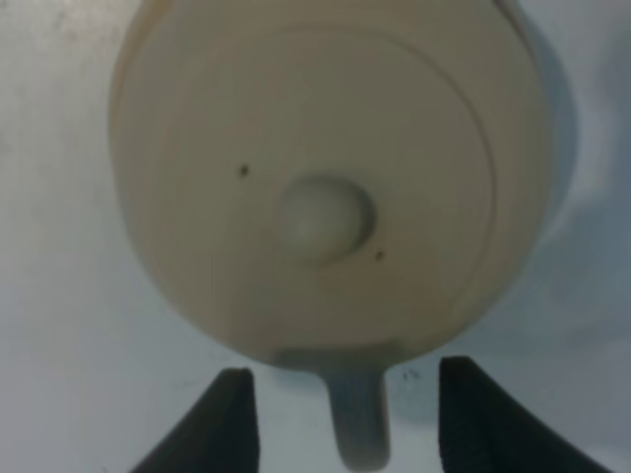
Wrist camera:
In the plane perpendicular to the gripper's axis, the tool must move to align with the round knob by 0 cm to the left and 3 cm up.
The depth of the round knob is 12 cm.
